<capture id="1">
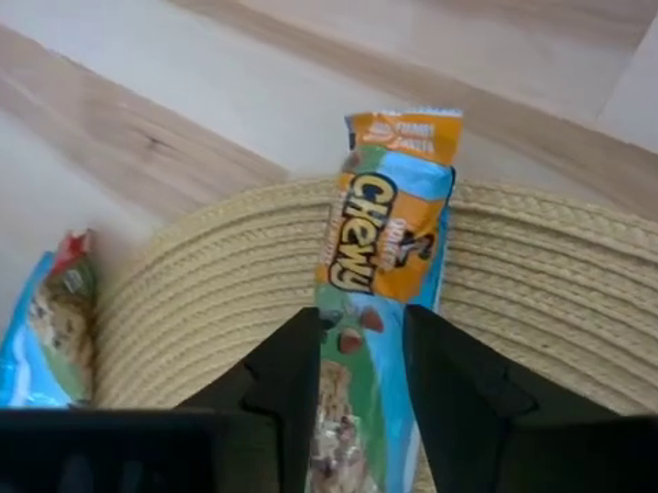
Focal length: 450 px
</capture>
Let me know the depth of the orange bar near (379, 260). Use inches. 3.9 inches
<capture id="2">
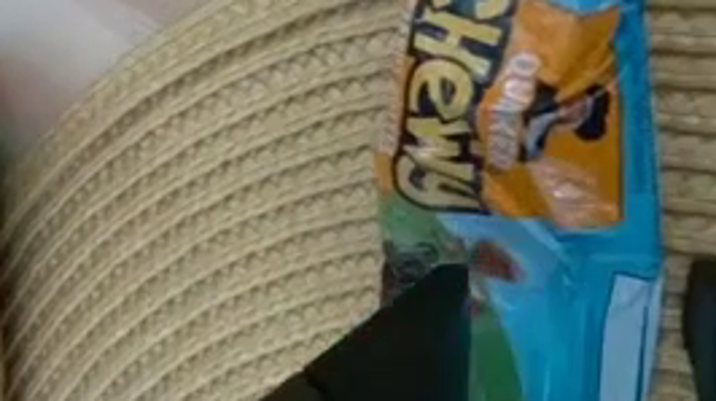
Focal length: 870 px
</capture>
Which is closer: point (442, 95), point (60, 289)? Point (442, 95)
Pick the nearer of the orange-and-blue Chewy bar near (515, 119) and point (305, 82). The orange-and-blue Chewy bar near (515, 119)
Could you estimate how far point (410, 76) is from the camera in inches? 3.9 inches
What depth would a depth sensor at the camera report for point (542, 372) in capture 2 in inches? 4.0 inches
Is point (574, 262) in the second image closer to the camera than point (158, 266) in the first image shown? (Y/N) Y
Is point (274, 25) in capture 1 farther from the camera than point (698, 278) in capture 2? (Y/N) Y
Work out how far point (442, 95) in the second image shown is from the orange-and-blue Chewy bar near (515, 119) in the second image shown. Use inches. 0.3 inches
